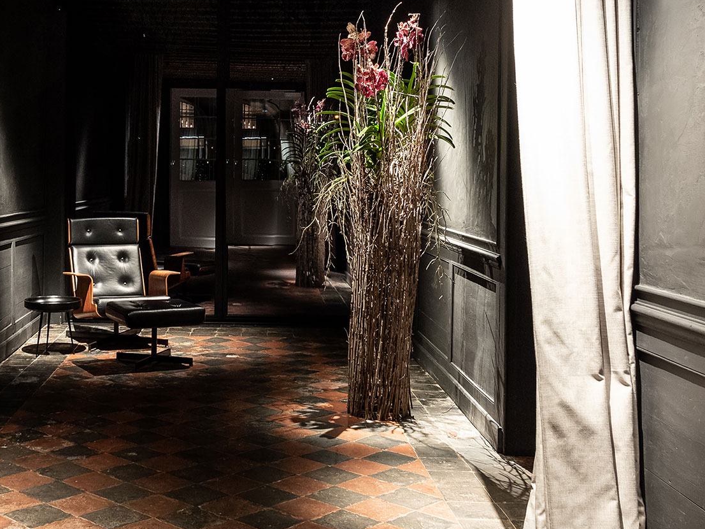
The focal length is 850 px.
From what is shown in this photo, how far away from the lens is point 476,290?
5193mm

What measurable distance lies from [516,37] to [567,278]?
0.81 meters

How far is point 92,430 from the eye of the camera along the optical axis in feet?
14.9

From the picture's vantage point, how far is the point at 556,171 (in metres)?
2.87

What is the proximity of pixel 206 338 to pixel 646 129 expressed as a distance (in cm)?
496

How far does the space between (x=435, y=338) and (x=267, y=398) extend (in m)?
1.43

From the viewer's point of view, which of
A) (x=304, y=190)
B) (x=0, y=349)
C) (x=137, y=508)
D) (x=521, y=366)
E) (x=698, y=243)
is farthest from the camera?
(x=304, y=190)

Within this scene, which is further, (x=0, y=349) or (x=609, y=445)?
(x=0, y=349)

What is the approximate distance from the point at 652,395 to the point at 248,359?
12.8ft

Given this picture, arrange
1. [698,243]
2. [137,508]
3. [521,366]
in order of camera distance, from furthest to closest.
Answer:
[521,366], [137,508], [698,243]

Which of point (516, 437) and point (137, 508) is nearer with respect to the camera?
point (137, 508)

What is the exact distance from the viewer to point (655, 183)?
2911 mm

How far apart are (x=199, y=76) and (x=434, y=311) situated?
295 inches

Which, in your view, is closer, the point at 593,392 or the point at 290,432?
the point at 593,392

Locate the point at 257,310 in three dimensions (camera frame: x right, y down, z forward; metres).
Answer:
(-0.96, 0.45, 8.40)

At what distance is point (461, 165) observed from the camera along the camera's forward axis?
558 centimetres

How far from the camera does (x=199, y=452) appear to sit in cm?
427

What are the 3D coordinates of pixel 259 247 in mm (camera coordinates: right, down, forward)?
(-1524, -278, 13606)

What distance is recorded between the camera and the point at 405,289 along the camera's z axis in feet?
15.8

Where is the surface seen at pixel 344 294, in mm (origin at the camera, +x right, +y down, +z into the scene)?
(-128, 314, 9677)

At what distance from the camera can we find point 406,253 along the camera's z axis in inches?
187

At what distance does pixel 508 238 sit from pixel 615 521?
184 centimetres

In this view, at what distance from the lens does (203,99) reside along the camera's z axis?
41.6 feet
